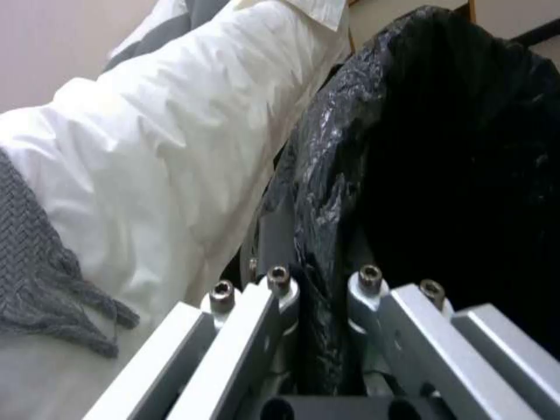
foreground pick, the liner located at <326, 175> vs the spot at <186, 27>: The liner located at <326, 175>.
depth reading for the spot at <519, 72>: 6.2 inches.
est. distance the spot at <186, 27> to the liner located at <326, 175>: 48.3 inches.
